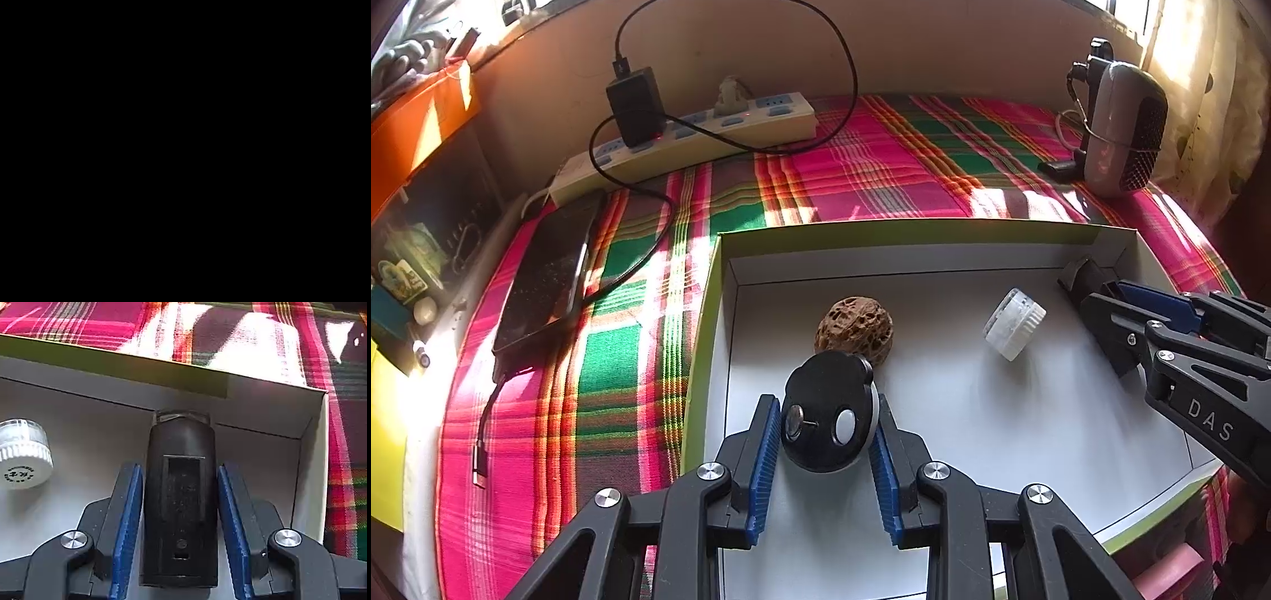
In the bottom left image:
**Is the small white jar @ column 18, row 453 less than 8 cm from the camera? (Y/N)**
N

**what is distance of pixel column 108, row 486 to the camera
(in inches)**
5.6 in

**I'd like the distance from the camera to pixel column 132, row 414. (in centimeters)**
15.7 cm

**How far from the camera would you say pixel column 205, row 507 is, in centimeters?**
11.6 cm

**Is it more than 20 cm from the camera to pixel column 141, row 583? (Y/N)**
N

